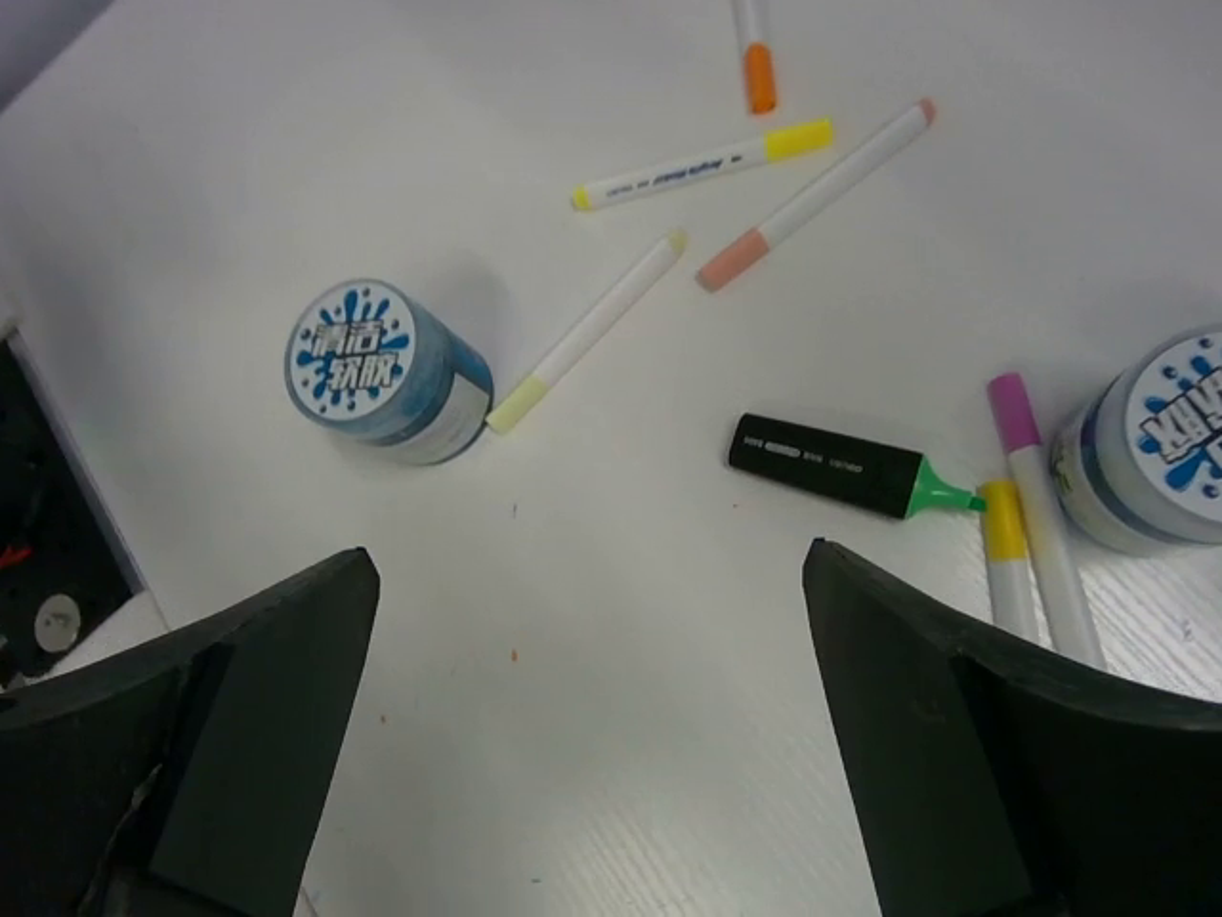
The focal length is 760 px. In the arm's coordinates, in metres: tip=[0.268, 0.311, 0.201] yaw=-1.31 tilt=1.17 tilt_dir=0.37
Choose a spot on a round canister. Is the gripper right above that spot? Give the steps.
Round canister: at (379, 373)
Going straight down, the gripper lands at: (715, 624)
Gap right in the image ≈ -0.121 m
Gap up in the image ≈ 0.097 m
Image right, in the arm's axes = (cos(yaw), sin(yaw)) = (cos(-1.31), sin(-1.31)) = (0.258, -0.966)
Image up, in the arm's axes = (-sin(yaw), cos(yaw)) = (0.966, 0.258)
Move = gap right * image right + gap up * image up = -0.121 * (0.258, -0.966) + 0.097 * (0.966, 0.258) = (0.062, 0.142) m
Goal = tip + move = (0.268, 0.311) + (0.062, 0.142) = (0.330, 0.453) m
Length of the move = sqrt(0.062^2 + 0.142^2) = 0.155 m
Lined up (within 0.02 m)? 0.155 >= 0.02, so no
